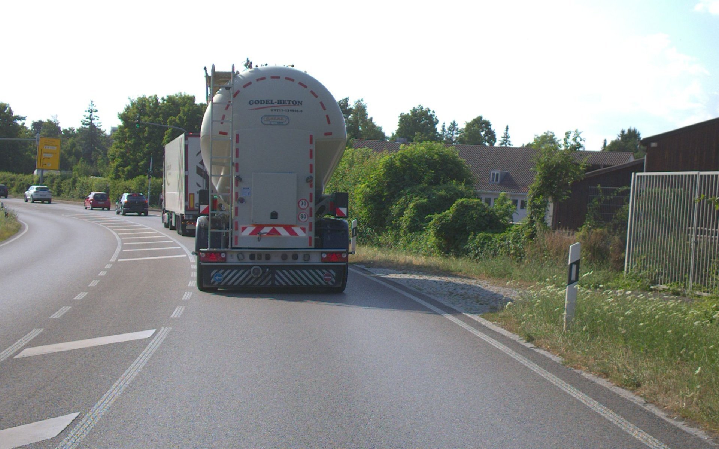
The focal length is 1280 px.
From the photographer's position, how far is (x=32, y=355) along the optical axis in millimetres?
12535

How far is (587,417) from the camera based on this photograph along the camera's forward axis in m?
9.27

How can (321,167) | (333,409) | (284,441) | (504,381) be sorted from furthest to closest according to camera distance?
(321,167), (504,381), (333,409), (284,441)

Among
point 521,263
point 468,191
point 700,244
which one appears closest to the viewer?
point 700,244

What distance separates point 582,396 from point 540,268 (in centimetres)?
1768

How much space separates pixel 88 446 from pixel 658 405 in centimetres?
435

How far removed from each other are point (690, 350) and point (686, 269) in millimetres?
14793

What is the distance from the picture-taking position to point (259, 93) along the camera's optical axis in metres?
21.1

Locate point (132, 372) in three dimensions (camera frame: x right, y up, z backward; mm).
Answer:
(-1990, -1340, -11336)

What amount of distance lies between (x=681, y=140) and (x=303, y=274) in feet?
144

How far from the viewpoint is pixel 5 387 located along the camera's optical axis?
10419mm

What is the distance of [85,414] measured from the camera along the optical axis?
30.0 feet

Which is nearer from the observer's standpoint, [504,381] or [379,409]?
[379,409]

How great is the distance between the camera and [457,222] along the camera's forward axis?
3549 cm

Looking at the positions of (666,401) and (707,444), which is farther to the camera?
(666,401)

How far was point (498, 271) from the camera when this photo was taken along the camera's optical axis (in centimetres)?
2836

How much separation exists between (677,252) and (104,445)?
20489mm

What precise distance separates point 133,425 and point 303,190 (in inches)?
480

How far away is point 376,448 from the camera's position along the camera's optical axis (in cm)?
799

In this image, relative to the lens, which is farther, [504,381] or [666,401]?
[504,381]

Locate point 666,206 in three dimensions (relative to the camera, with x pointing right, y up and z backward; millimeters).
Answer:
(7089, 305, -29413)

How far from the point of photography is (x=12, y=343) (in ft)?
44.8

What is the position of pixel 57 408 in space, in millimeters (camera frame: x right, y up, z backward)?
(-2202, -1382, -9448)
